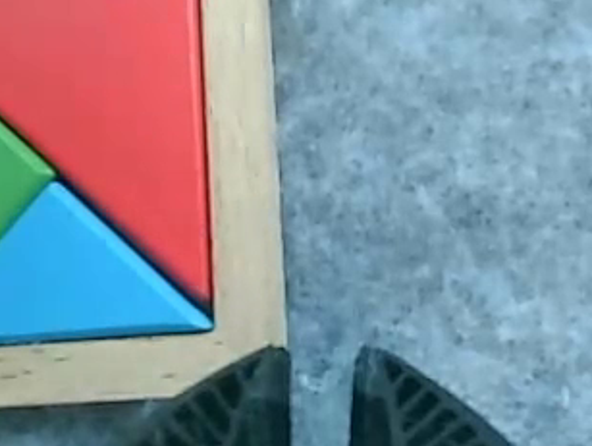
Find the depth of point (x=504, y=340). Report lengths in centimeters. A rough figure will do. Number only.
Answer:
14
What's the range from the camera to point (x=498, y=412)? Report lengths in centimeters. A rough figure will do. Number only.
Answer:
14
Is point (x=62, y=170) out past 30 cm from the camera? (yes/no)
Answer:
no
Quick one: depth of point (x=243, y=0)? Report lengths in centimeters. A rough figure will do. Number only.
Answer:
14
